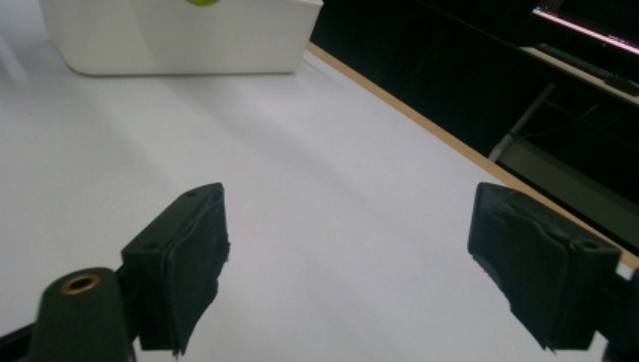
Input: The spot at (x=199, y=89) and the spot at (x=142, y=287): which one is nearer to the camera?
Output: spot at (x=142, y=287)
Input: The spot at (x=198, y=270) and the spot at (x=489, y=62): which one is nearer to the camera?
Output: spot at (x=198, y=270)
Input: The spot at (x=473, y=21) and the spot at (x=606, y=122): which one is nearer to the camera?
Output: spot at (x=606, y=122)
Input: Estimate depth: the spot at (x=470, y=329). (Unit: meters) Number only.
Output: 0.215
Input: How far is the spot at (x=199, y=89) from the spot at (x=473, y=21) in meters? Number only.
Output: 1.955
Input: How far is the spot at (x=142, y=287) from the spot at (x=606, y=122) in meters? Number only.
Output: 1.965
Input: What's the length of the vector from the spot at (x=489, y=62) to the spot at (x=198, y=270) in meters? Number only.
Output: 1.984
